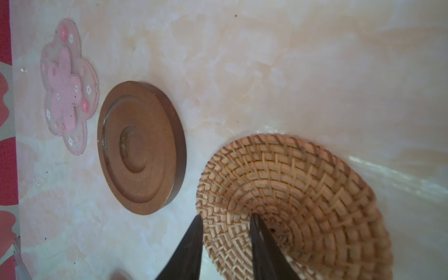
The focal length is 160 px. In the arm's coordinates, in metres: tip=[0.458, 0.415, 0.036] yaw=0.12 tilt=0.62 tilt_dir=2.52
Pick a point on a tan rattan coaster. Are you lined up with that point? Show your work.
Tan rattan coaster: pixel (274, 176)
Spot straight below the gripper: (231, 214)
Error right in the picture ≈ 0.028 m
Error up in the picture ≈ 0.029 m
Picture right, in the arm's axes = (cos(yaw), sin(yaw)) = (cos(0.12), sin(0.12)) = (0.993, 0.120)
Picture up, in the arm's axes = (-sin(yaw), cos(yaw)) = (-0.120, 0.993)
Move = error right * picture right + error up * picture up = 0.028 * (0.993, 0.120) + 0.029 * (-0.120, 0.993) = (0.024, 0.032) m
Target = tip + move = (0.458, 0.415) + (0.024, 0.032) = (0.482, 0.447) m
Length of the move = sqrt(0.024^2 + 0.032^2) = 0.040 m
Lined up (within 0.02 m)? 0.040 >= 0.02, so no
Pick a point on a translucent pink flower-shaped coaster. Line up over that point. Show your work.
Translucent pink flower-shaped coaster: pixel (69, 76)
Spot straight below the gripper: (231, 214)
Error right in the picture ≈ -0.228 m
Error up in the picture ≈ 0.112 m
Picture right, in the arm's axes = (cos(yaw), sin(yaw)) = (cos(0.12), sin(0.12)) = (0.993, 0.120)
Picture up, in the arm's axes = (-sin(yaw), cos(yaw)) = (-0.120, 0.993)
Move = error right * picture right + error up * picture up = -0.228 * (0.993, 0.120) + 0.112 * (-0.120, 0.993) = (-0.240, 0.084) m
Target = tip + move = (0.458, 0.415) + (-0.240, 0.084) = (0.218, 0.499) m
Length of the move = sqrt((-0.240)^2 + 0.084^2) = 0.254 m
Lined up already (within 0.02 m)? 0.254 >= 0.02, so no
